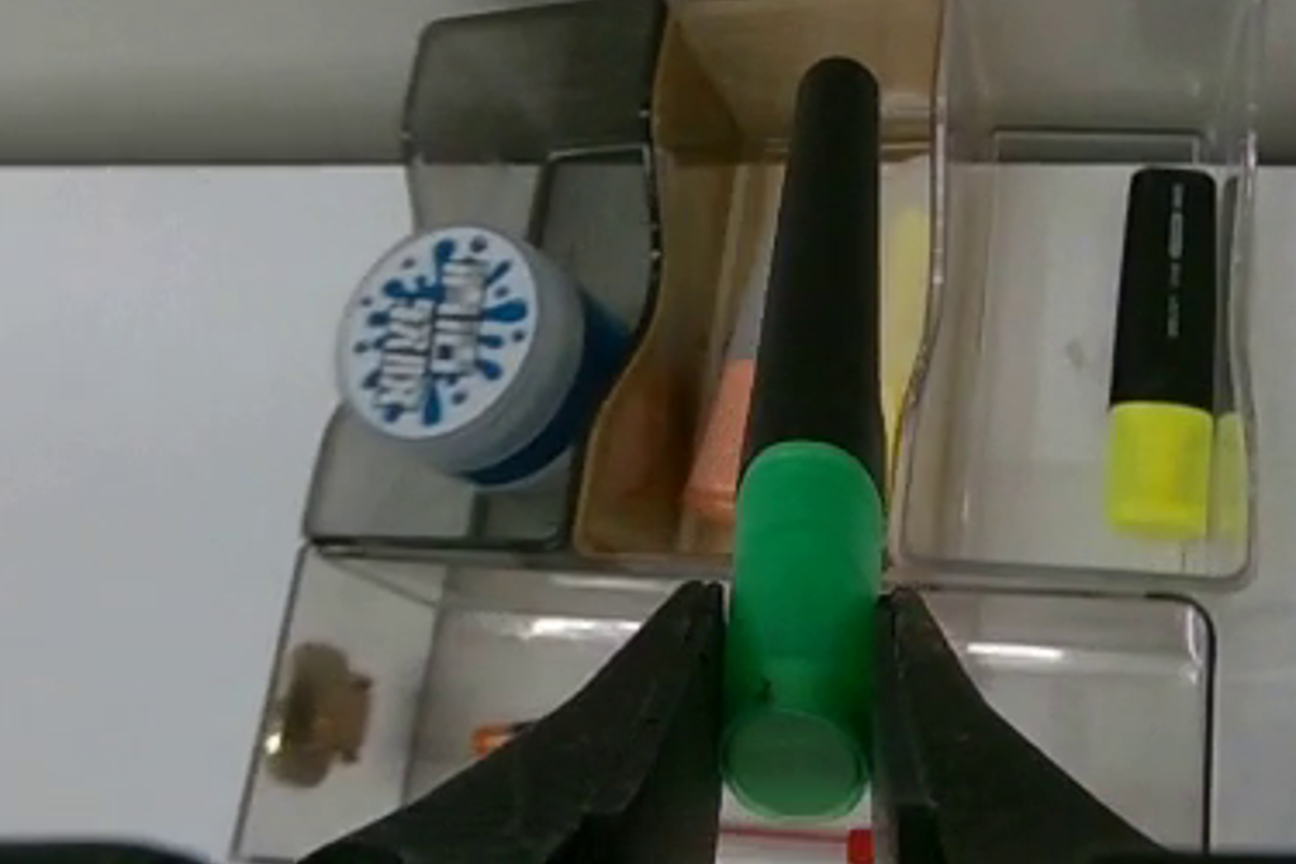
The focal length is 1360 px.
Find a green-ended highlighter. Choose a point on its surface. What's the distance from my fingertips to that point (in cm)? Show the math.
Where the fingertips would meet: pixel (795, 620), depth ≈ 14.9 cm
Green-ended highlighter: pixel (813, 471), depth ≈ 14.5 cm
Ahead = object depth - fingertip depth = 14.5 - 14.9 = -0.4 cm
Right of the fingertips ≈ 0.2 cm
Down from the fingertips ≈ -1.6 cm
Distance = √(ahead² + right² + down²) = √((-0.4)² + 0.2² + (-1.6)²) = 1.7 cm
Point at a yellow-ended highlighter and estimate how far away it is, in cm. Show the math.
Location: (1169, 264)
Opposite edges: (1115, 351), (1216, 356)
Apparent span = √((1216 - 1115)² + (356 - 351)²) = 101 px
True span ≈ 2.6 cm
Depth = focal length × true span / apparent span = 1360 × 2.6 / 101 = 35.0 cm
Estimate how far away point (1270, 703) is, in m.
0.342
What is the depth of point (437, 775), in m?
0.384
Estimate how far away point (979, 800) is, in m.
0.088
